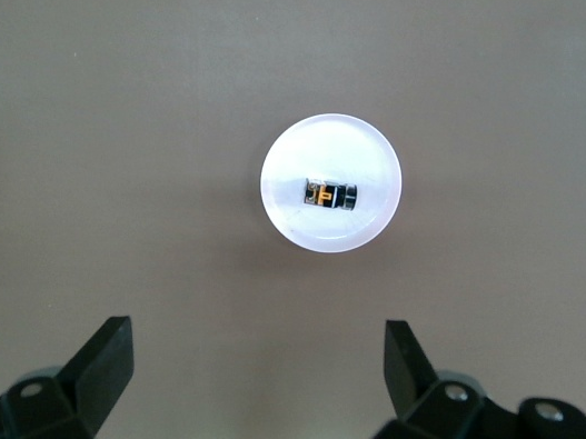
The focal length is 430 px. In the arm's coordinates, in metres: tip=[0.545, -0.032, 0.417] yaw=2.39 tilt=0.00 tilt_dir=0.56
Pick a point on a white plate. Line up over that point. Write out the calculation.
White plate: at (338, 149)
Where the gripper would land: (280, 180)
Error right in the image ≈ 0.079 m
Error up in the image ≈ 0.042 m
Image right, in the arm's axes = (cos(yaw), sin(yaw)) = (cos(2.39), sin(2.39)) = (-0.731, 0.683)
Image up, in the arm's axes = (-sin(yaw), cos(yaw)) = (-0.683, -0.731)
Move = error right * image right + error up * image up = 0.079 * (-0.731, 0.683) + 0.042 * (-0.683, -0.731) = (-0.086, 0.023) m
New position = tip + move = (0.545, -0.032) + (-0.086, 0.023) = (0.459, -0.009) m
Distance to move = sqrt((-0.086)^2 + 0.023^2) = 0.089 m
Lined up already (within 0.02 m)? 0.089 >= 0.02, so no
